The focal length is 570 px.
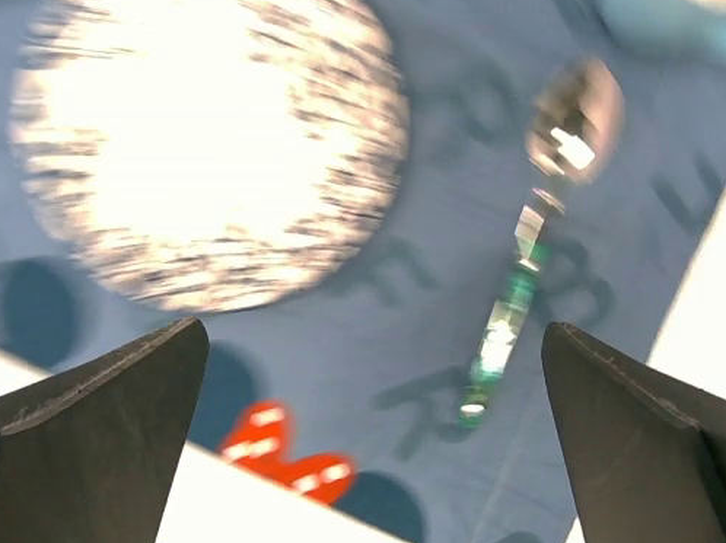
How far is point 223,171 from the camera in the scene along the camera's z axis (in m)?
0.350

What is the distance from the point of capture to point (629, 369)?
0.103 meters

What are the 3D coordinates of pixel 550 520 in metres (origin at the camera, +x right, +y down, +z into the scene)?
(0.113, 0.150, 0.336)

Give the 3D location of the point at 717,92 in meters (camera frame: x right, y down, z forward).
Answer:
(0.200, -0.101, 0.306)

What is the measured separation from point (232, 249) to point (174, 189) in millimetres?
52

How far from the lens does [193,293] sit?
0.359 metres

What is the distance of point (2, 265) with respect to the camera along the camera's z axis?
0.384 metres

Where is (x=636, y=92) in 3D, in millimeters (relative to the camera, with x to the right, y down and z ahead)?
(156, -102, 313)

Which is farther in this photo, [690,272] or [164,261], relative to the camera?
[164,261]

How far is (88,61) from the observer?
0.361m

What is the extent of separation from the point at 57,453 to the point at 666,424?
90 mm

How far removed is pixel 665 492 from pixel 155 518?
9.9 centimetres

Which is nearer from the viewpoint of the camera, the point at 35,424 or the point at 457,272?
the point at 35,424

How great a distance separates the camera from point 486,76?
326 millimetres

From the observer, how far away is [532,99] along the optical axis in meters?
0.322

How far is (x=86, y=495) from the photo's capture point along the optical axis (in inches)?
3.76

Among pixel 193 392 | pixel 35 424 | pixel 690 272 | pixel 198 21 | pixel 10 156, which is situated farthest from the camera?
pixel 10 156

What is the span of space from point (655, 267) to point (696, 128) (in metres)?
0.081

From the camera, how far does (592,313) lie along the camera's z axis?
324 mm

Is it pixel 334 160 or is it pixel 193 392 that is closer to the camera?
pixel 193 392

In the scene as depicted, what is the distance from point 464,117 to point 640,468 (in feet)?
0.887

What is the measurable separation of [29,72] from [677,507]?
1.388 feet

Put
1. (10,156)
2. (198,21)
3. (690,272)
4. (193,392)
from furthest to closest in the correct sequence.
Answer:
1. (10,156)
2. (198,21)
3. (690,272)
4. (193,392)
